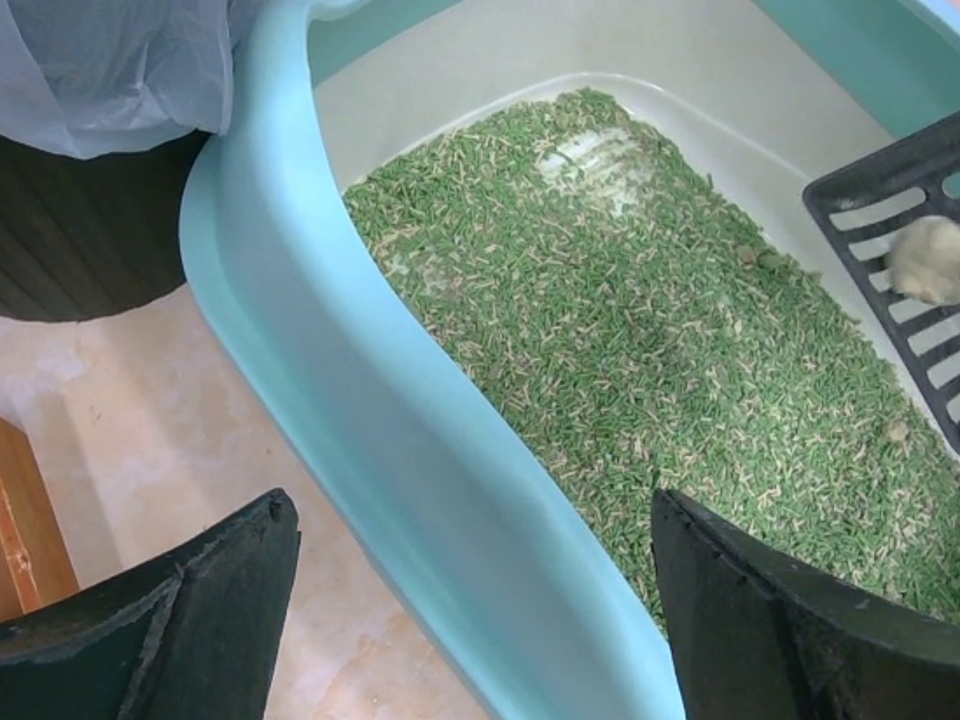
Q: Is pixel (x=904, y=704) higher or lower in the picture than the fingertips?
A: In the picture, pixel (x=904, y=704) appears lower than the fingertips.
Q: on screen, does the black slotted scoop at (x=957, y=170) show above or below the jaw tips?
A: In the photo, the black slotted scoop at (x=957, y=170) is above the jaw tips.
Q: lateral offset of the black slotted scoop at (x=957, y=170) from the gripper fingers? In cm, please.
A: About 14.6 cm to the right.
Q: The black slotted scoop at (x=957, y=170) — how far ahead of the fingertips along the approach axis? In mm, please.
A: 111 mm.
